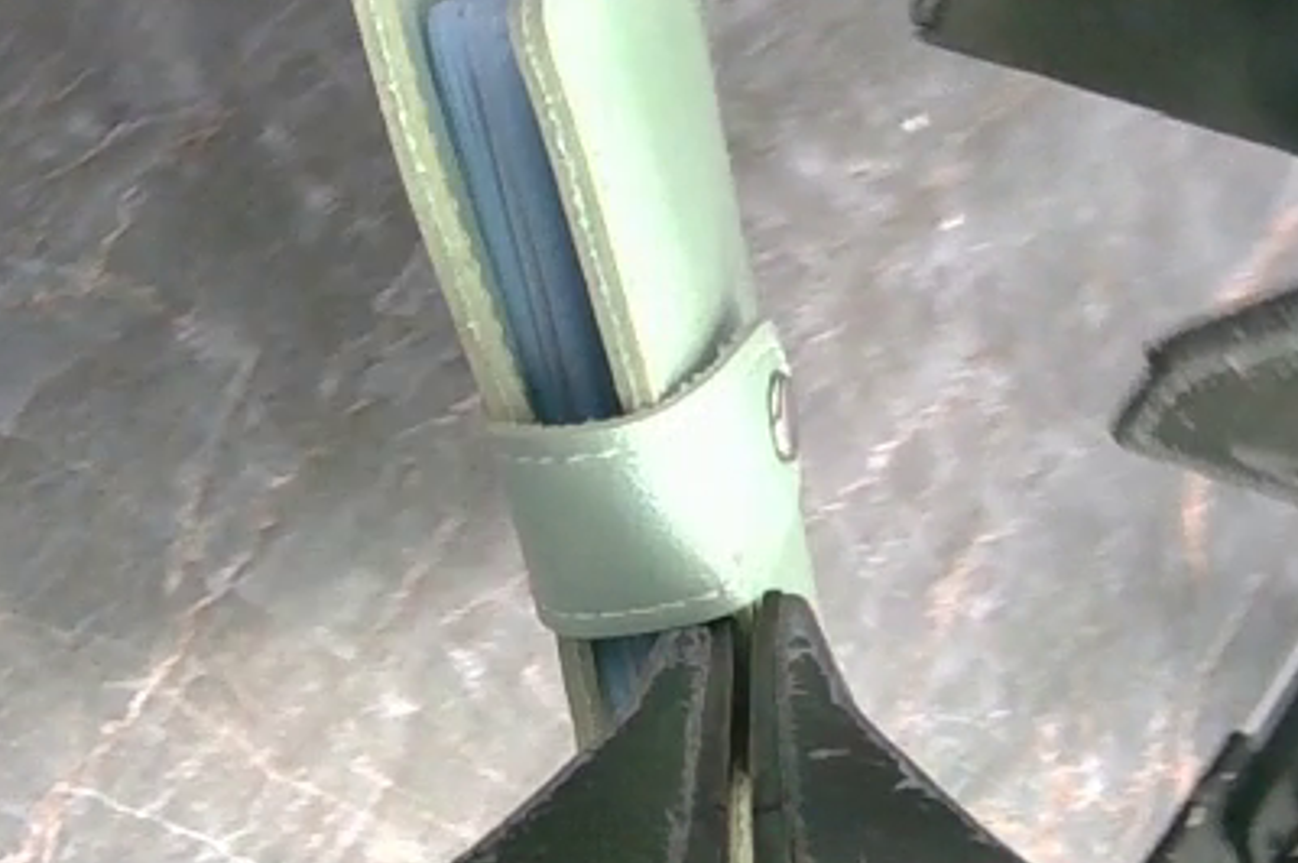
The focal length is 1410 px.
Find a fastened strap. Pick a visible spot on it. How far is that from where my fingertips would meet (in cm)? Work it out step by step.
Where the fingertips would meet: pixel (744, 624), depth ~ 14.9 cm
Fastened strap: pixel (657, 491), depth ~ 12.7 cm
Forward = object depth - fingertip depth = 12.7 - 14.9 = -2.2 cm
Right of the fingertips ~ -0.8 cm
Down from the fingertips ~ -1.5 cm
Total distance = sqrt(forward**2 + right**2 + down**2) = sqrt((-2.2)**2 + (-0.8)**2 + (-1.5)**2) = 2.8 cm
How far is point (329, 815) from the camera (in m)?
0.213
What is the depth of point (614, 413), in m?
0.128
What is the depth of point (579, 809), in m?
0.090
